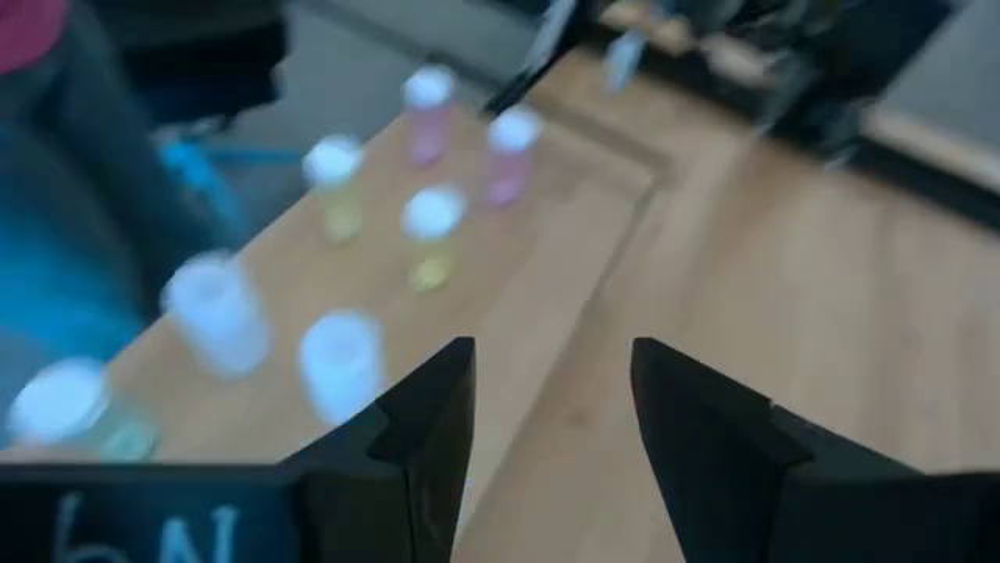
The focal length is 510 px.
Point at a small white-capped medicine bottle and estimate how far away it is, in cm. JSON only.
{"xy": [335, 158], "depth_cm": 27.9}
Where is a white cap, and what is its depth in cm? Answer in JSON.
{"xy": [60, 401], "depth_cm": 18.6}
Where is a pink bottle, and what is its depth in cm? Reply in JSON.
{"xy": [516, 127], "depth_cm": 31.9}
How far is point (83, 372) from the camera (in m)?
0.194
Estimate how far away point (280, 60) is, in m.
1.047
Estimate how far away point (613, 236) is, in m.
0.360
